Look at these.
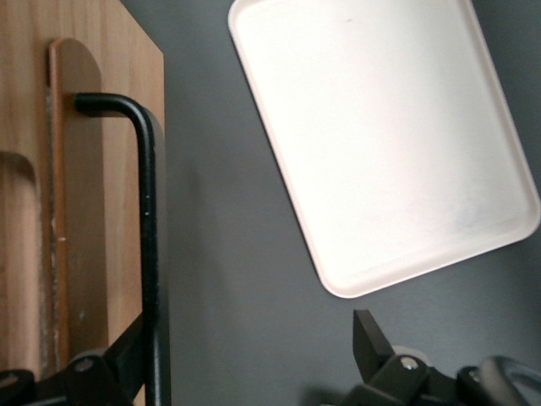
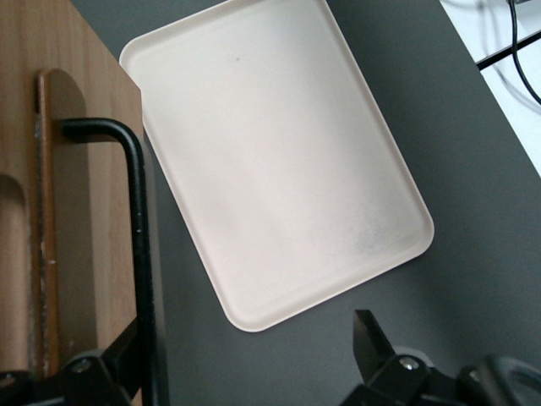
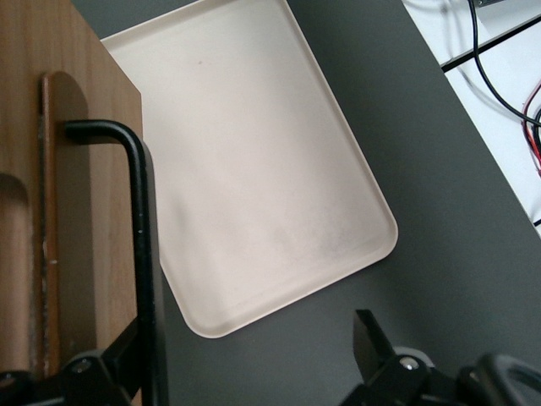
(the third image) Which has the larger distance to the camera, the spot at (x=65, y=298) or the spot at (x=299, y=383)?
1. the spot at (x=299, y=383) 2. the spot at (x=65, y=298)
1. the spot at (x=299, y=383)
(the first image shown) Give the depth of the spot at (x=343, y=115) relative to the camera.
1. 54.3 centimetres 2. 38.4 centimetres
2. 38.4 centimetres
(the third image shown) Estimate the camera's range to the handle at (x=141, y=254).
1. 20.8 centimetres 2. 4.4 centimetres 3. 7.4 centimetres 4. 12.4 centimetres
4. 12.4 centimetres
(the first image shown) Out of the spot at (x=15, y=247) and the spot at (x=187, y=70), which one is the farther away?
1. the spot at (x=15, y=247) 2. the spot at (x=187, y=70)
2. the spot at (x=187, y=70)
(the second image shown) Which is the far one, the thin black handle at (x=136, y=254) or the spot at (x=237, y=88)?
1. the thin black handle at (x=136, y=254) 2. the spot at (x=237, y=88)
2. the spot at (x=237, y=88)
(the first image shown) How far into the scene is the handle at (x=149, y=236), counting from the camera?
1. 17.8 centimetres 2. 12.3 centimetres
2. 12.3 centimetres
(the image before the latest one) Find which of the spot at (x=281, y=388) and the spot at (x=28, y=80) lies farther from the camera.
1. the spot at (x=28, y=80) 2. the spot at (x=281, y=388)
2. the spot at (x=281, y=388)
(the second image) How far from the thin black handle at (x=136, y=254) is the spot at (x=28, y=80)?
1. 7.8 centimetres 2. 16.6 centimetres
1. 7.8 centimetres
